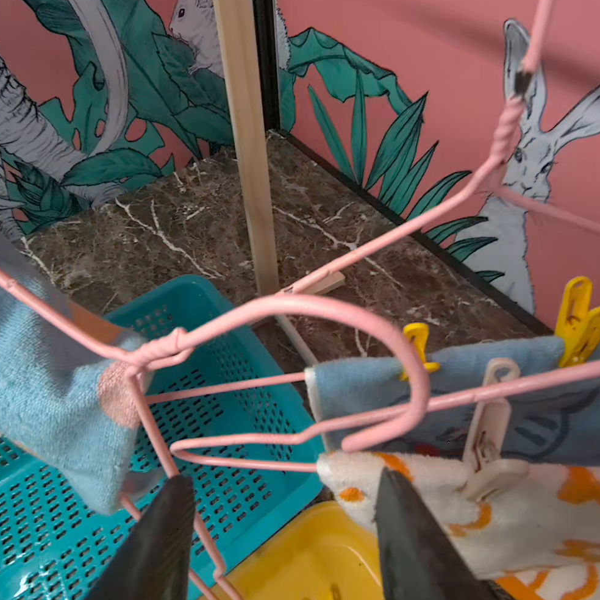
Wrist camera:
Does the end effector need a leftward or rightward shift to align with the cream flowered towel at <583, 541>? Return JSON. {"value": "right"}
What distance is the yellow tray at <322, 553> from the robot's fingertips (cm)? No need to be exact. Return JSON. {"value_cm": 34}
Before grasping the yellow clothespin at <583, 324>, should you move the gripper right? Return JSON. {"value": true}
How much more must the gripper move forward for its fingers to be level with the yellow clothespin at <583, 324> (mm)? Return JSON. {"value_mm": 152}
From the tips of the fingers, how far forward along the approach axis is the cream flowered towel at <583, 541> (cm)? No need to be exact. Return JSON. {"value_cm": 6}
